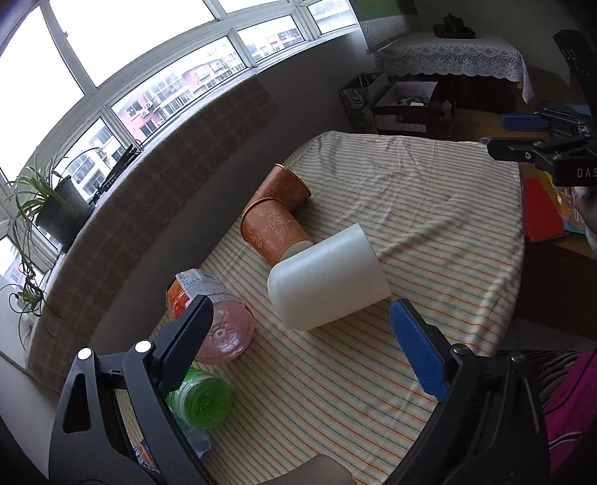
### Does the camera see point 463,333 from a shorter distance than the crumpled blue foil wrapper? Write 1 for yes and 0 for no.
Not in this picture

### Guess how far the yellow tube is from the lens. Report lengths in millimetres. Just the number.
Not in view

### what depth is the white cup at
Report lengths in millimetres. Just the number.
176

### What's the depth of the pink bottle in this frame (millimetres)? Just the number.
209

